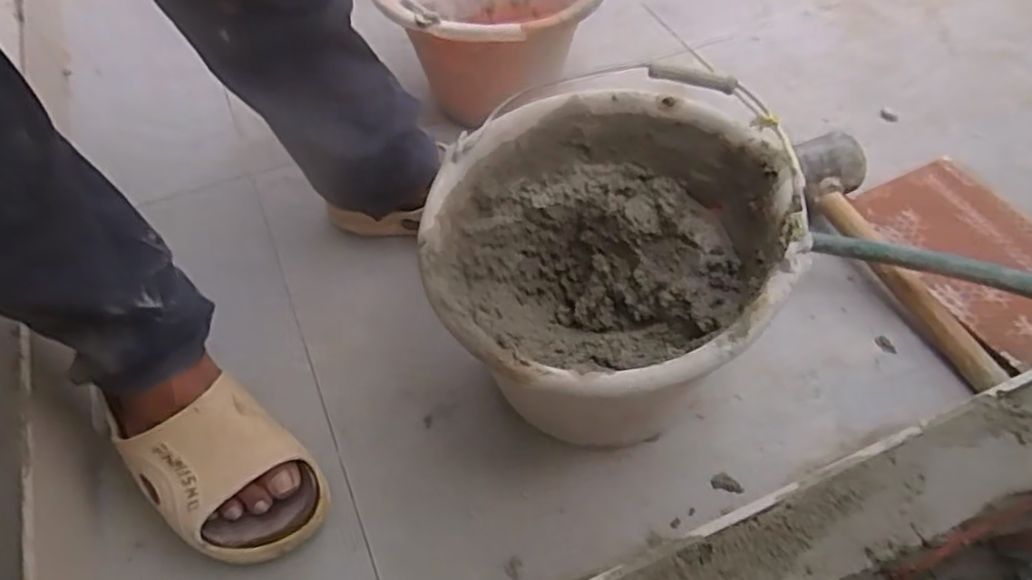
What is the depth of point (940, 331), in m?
0.625
